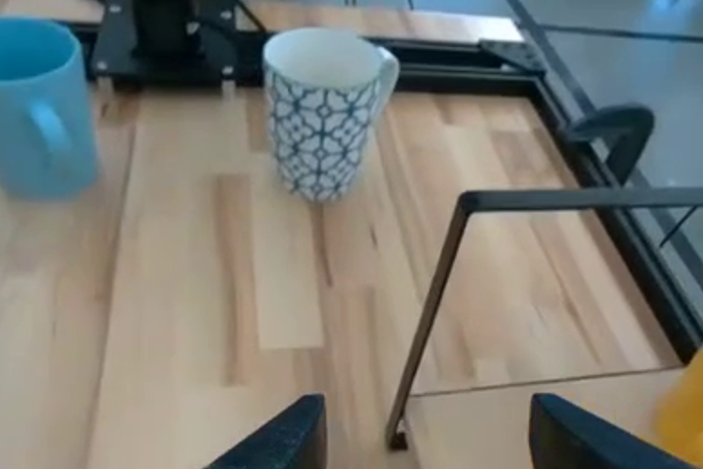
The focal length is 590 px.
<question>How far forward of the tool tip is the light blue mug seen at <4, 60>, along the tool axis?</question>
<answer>0.345 metres</answer>
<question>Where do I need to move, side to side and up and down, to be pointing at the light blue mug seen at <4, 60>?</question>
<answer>left 0.276 metres, up 0.081 metres</answer>
